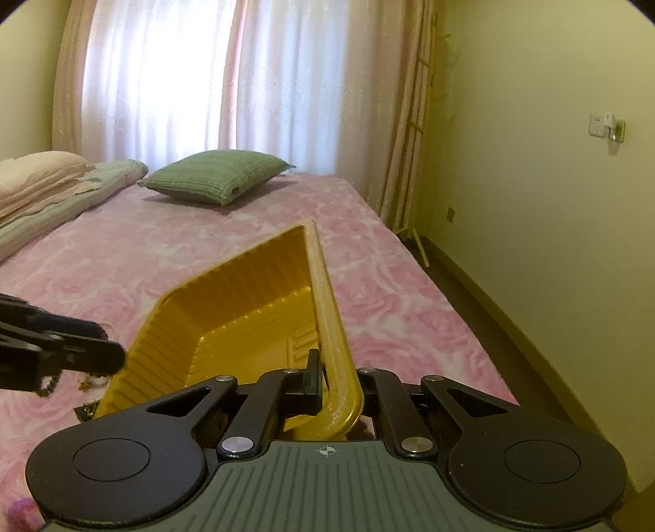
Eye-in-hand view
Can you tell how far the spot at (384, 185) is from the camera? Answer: 1.87 meters
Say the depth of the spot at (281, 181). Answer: 1.15 meters
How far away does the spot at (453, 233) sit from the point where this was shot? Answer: 1.80 meters
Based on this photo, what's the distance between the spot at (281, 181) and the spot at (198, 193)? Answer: 0.41 meters
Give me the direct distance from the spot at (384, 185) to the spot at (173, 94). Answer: 1.49 meters
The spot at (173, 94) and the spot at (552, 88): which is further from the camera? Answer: The spot at (173, 94)
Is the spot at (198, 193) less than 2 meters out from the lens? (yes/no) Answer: Yes
